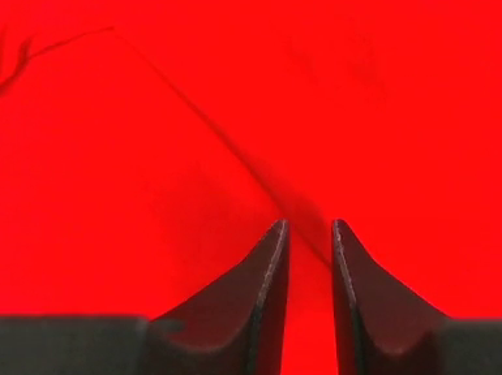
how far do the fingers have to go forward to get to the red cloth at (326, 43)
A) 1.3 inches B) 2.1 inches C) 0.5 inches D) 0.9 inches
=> B
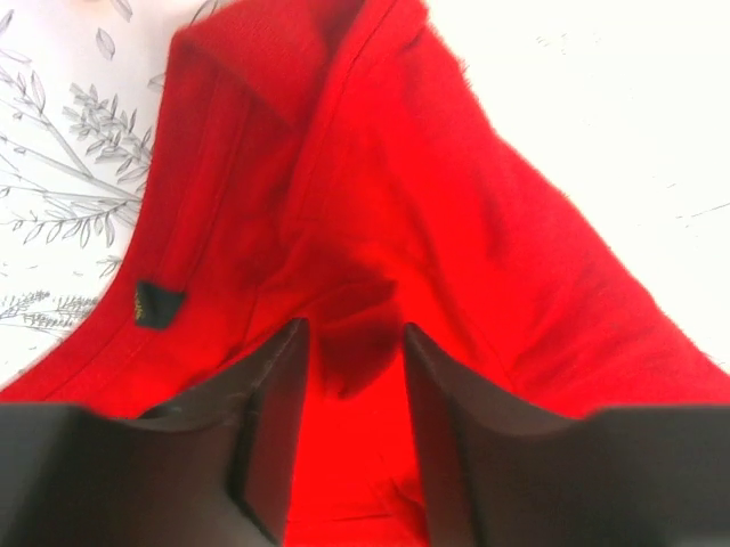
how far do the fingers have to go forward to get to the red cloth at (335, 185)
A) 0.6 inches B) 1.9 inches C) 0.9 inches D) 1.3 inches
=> D
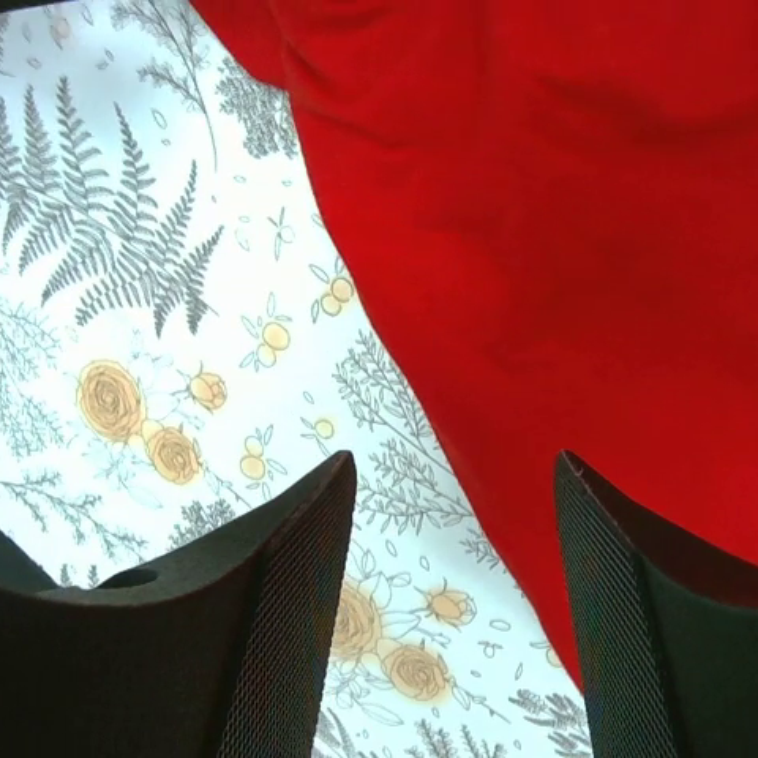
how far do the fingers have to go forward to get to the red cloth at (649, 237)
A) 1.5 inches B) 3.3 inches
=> B
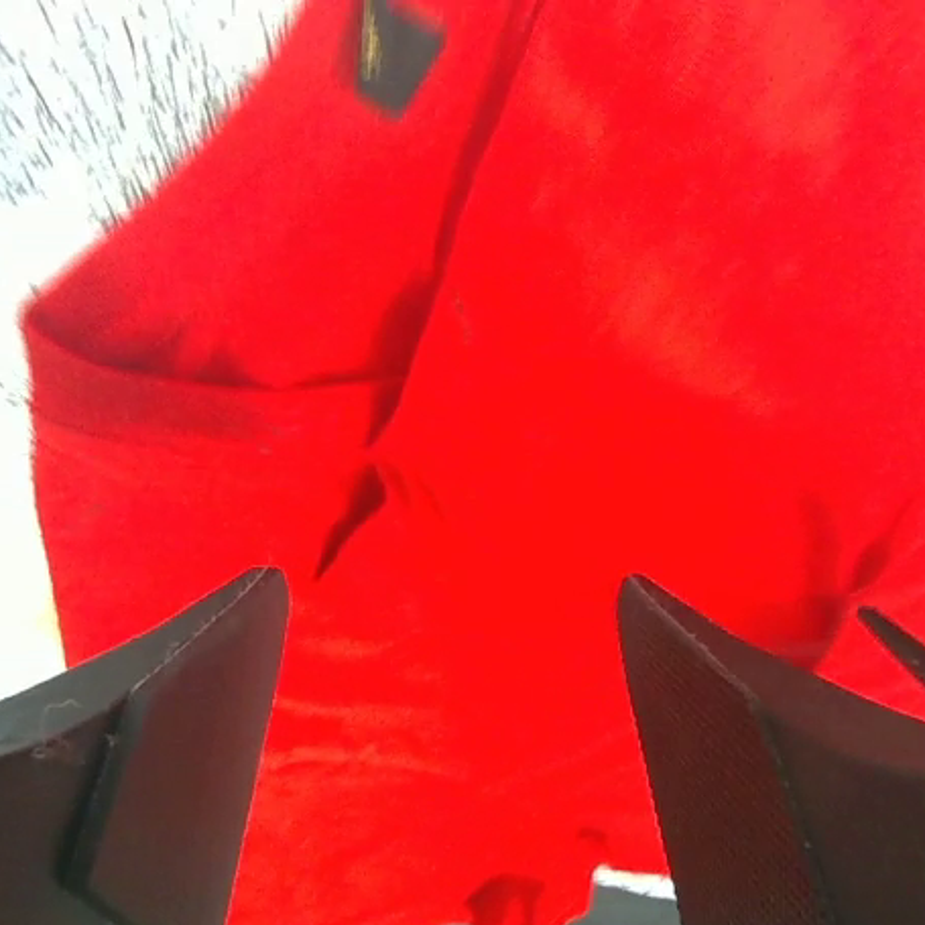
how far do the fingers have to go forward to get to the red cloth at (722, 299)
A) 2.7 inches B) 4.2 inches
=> A
